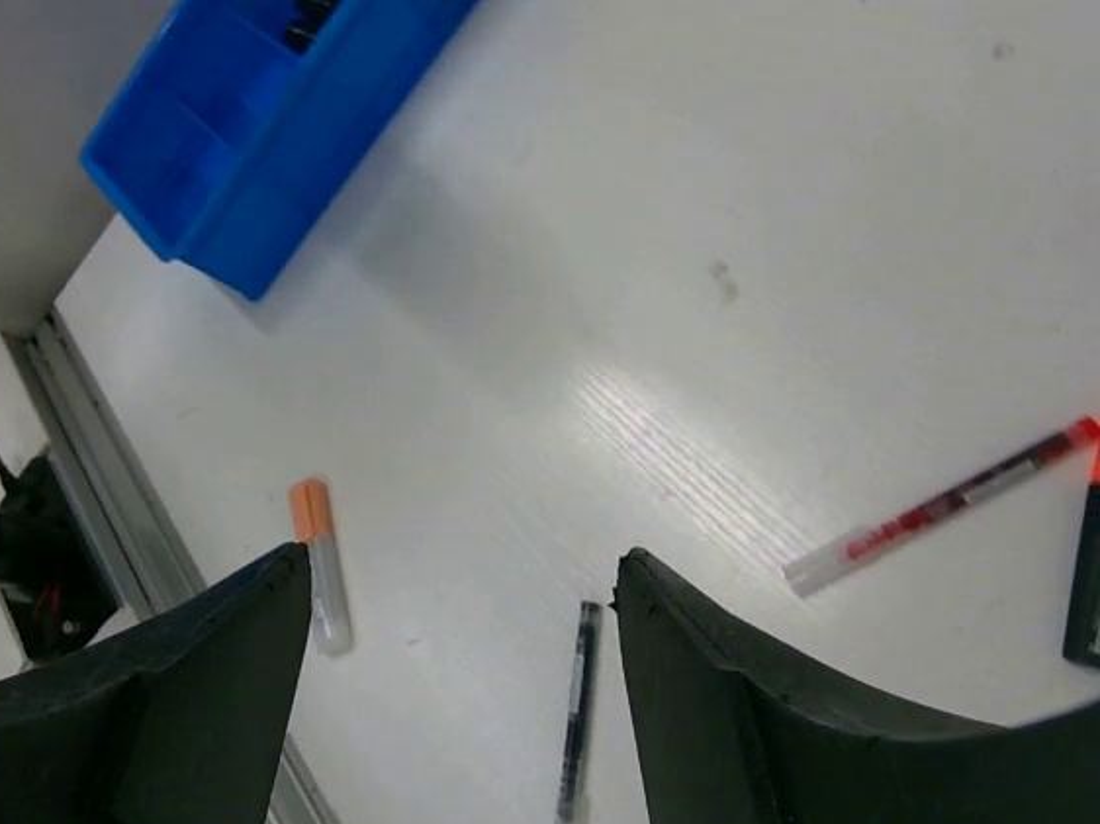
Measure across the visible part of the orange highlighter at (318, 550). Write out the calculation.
Actual span ≈ 11.7 cm
Opposite edges: (306, 481), (336, 654)
Apparent span = √((336 - 306)² + (654 - 481)²) = 176 px
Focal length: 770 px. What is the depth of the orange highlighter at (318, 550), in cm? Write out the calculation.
Depth = focal length · actual span / apparent span = 770 · 11.7 / 176 = 51.2 cm
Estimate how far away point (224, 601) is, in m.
0.111
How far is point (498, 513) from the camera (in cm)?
45.6
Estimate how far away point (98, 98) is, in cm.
71.2
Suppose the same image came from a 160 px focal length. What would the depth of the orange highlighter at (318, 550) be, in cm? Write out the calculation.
Depth = focal length · actual span / apparent span = 160 · 11.7 / 176 = 10.6 cm
